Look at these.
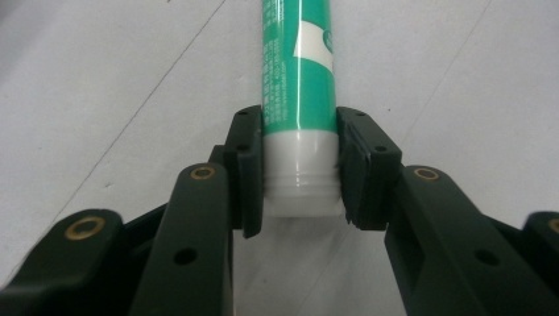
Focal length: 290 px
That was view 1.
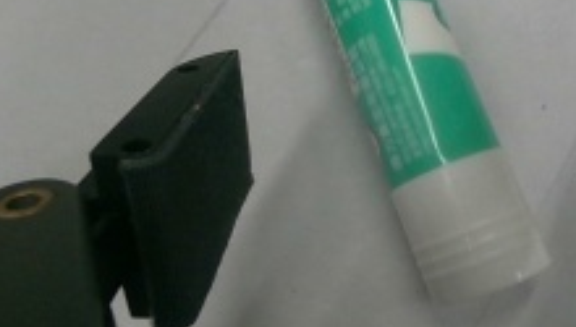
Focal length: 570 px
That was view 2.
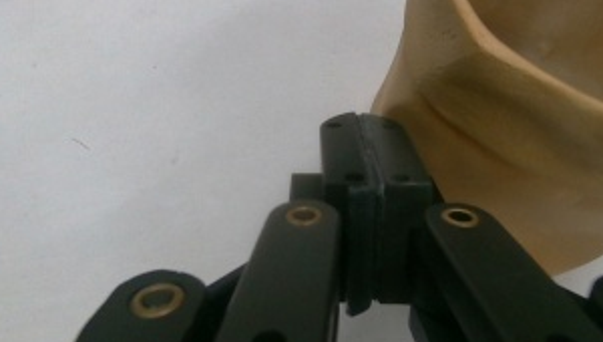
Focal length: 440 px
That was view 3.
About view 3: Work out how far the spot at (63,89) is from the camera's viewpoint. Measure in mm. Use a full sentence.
Along the camera's viewing axis, the spot at (63,89) is 150 mm out.
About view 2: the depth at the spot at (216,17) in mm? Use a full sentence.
The spot at (216,17) sits 142 mm from the camera.
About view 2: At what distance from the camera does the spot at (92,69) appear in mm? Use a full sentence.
Measured from the camera, the spot at (92,69) is 142 mm away.
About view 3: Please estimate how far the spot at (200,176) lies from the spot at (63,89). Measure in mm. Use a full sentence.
The spot at (200,176) and the spot at (63,89) are 57 mm apart.
